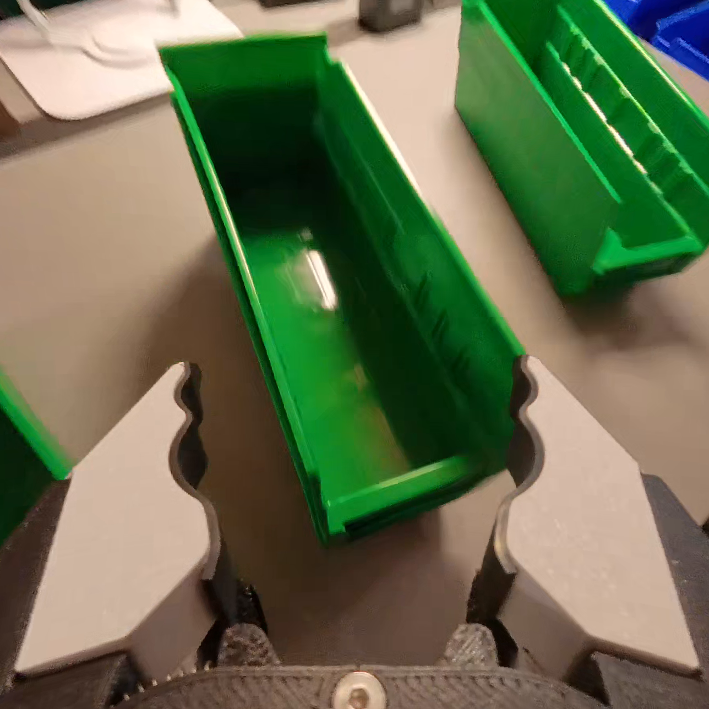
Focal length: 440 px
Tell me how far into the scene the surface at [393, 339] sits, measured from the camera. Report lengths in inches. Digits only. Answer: 11.6
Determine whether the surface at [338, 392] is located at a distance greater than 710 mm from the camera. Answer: No.
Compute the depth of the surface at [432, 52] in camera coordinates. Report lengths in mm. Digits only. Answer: 556
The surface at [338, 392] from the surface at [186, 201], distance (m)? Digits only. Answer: 0.230
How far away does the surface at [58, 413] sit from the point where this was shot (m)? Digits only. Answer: 0.287
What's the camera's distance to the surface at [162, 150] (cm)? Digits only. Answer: 42.9
